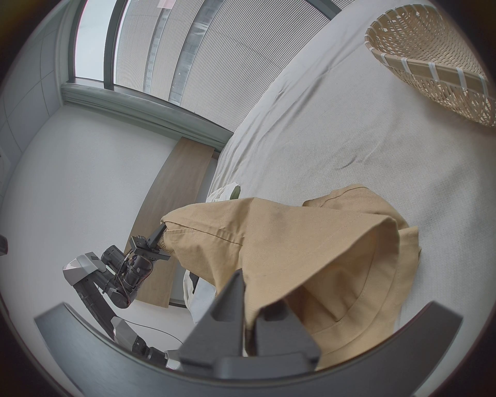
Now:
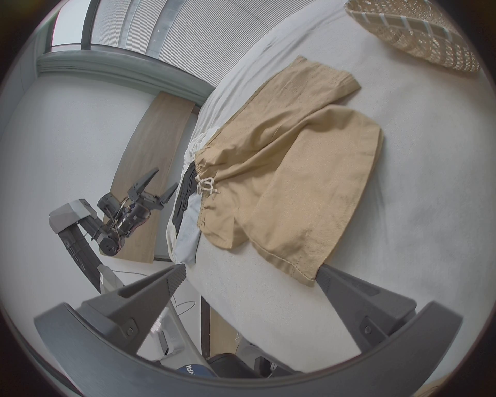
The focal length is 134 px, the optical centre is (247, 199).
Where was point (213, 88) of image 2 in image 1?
[231, 133]
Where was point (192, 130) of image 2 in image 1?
[212, 176]
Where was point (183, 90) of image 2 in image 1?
[203, 136]
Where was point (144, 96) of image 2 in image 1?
[166, 141]
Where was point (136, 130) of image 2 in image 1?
[158, 175]
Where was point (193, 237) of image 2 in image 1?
[210, 300]
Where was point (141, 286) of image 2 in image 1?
on the gripper
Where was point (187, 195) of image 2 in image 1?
hidden
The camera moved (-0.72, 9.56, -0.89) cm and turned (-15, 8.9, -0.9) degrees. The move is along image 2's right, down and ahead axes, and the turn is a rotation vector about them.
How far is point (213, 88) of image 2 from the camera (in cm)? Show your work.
Match in image 1: (231, 133)
Lens distortion: too large to triangulate
Depth by eye ≈ 101.8 cm
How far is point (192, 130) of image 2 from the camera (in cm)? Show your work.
Match in image 1: (212, 176)
Lens distortion: too large to triangulate
Depth by eye ≈ 118.1 cm
